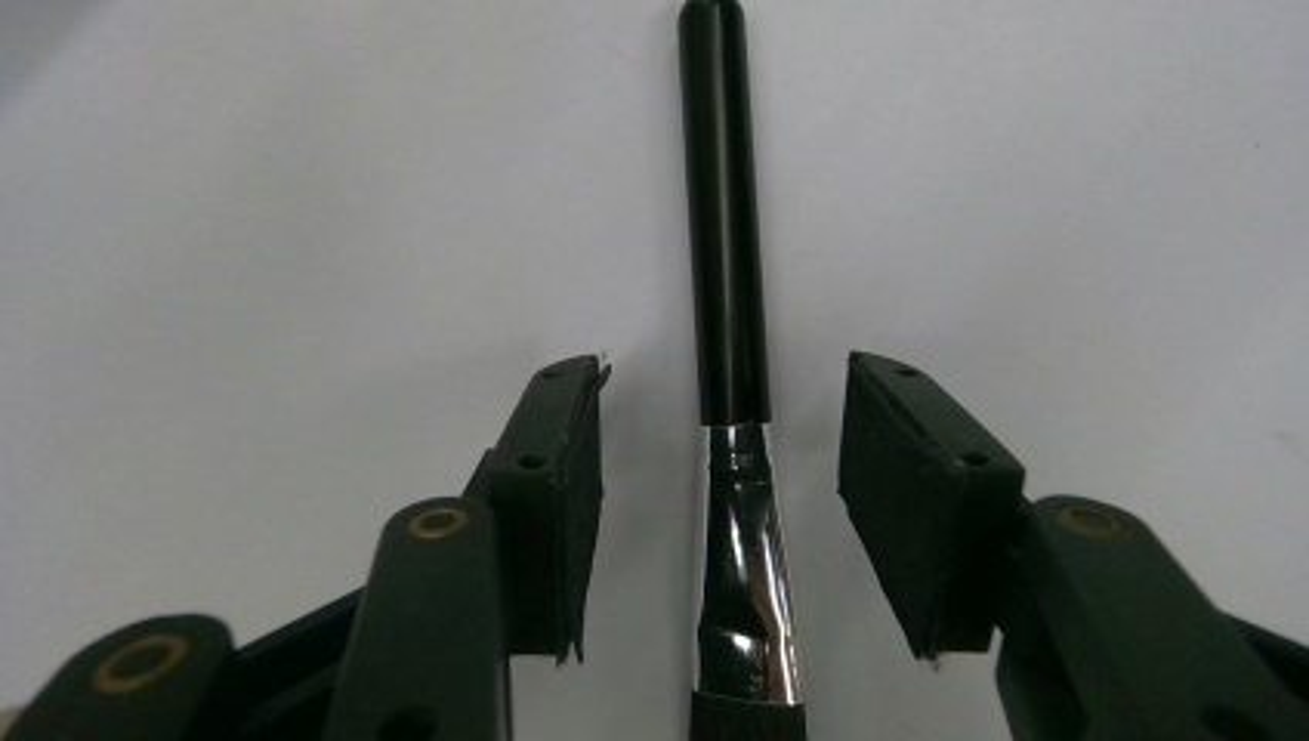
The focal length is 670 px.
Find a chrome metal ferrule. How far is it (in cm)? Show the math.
Pixel: (748, 668)
Opposite edges: (748, 424), (748, 699)
Apparent size = 699 - 424 = 275 px
True size ≈ 4.3 cm
Distance = focal length * true size / apparent size = 670 * 4.3 / 275 = 10.5 cm
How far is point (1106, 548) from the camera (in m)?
0.062
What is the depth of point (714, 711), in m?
0.106
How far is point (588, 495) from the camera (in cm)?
8.4
